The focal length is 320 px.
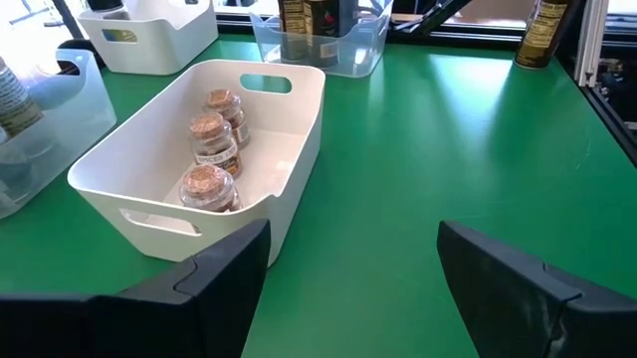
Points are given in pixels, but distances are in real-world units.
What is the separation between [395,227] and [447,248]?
0.172 meters

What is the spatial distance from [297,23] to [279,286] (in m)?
0.379

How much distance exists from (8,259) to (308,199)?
245 millimetres

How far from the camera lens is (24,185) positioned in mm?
295

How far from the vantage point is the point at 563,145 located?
13.51 inches

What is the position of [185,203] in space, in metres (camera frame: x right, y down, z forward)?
(-0.095, 0.015, 0.225)

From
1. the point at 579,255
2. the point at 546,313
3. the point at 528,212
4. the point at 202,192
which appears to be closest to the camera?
the point at 546,313

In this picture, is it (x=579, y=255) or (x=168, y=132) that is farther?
(x=168, y=132)

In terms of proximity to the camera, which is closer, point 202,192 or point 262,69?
point 202,192

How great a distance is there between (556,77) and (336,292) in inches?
18.01

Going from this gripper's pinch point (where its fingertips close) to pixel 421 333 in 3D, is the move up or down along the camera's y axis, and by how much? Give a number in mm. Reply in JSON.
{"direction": "down", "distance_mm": 79}

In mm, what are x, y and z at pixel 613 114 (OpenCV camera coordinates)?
(343, -79, 374)

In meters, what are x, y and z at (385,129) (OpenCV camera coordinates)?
(0.074, -0.060, 0.371)

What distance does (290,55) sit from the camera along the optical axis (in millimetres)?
473

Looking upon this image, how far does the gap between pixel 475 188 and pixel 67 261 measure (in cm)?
35.3

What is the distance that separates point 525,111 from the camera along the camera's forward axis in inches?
15.42

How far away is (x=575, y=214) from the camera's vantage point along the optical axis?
0.900ft

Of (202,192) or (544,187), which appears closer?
(202,192)

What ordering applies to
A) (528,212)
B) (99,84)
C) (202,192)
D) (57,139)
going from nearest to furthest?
(202,192) < (528,212) < (57,139) < (99,84)

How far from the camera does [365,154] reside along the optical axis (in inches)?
13.35

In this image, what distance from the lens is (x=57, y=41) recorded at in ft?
1.935

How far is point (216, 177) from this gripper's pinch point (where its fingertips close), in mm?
145

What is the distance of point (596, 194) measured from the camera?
0.954 ft

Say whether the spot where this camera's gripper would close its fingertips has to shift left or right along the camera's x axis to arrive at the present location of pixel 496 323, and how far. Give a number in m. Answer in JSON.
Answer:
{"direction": "right", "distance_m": 0.032}

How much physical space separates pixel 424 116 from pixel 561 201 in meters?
0.167

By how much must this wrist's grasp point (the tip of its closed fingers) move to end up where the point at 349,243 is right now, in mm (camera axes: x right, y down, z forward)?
(13, 30, 150)

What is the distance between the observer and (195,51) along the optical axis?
0.523 meters
